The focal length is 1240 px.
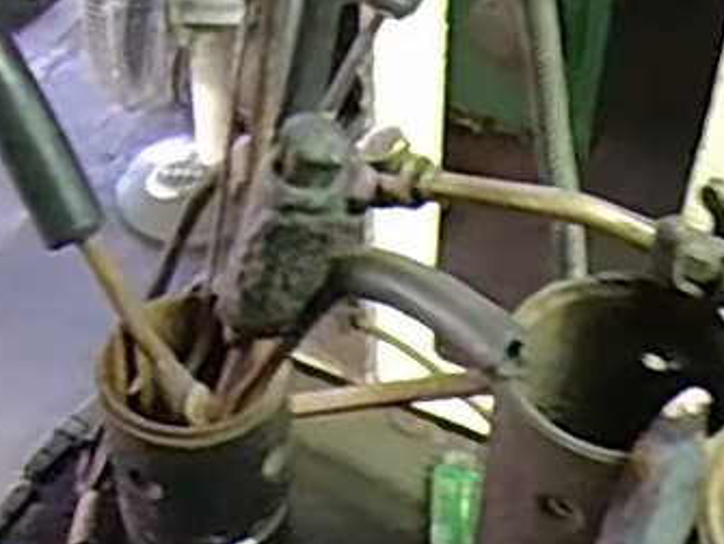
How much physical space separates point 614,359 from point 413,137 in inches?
5.98

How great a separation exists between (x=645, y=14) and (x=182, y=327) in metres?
1.571

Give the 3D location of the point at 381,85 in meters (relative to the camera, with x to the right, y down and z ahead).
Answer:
(0.008, -0.082, 0.545)

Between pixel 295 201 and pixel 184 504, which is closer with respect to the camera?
pixel 295 201

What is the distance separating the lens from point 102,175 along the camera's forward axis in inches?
90.94

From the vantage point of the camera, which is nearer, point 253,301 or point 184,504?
point 253,301

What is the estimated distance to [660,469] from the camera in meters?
0.387

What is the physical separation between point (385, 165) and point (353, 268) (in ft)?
0.342

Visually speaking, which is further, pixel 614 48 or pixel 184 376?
pixel 614 48

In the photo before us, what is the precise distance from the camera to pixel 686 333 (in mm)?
464

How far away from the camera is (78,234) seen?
0.494m

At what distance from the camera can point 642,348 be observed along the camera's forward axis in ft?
1.567

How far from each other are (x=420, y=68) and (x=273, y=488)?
19.8cm

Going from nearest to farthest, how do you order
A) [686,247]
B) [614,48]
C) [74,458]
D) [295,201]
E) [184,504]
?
[295,201], [686,247], [184,504], [74,458], [614,48]

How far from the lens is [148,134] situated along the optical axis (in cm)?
227.8

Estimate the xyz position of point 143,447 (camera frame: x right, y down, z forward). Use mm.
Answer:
(-89, 72, 500)

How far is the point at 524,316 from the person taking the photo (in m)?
0.463

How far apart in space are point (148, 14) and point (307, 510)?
145.6cm

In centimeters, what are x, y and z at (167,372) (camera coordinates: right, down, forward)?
(-8.5, 4.4, 53.6)

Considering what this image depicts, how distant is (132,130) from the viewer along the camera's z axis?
7.631 ft

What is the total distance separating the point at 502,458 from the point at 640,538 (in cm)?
7.9

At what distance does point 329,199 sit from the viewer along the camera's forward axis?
40.2cm

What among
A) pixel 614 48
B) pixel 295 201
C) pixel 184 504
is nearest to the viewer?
pixel 295 201
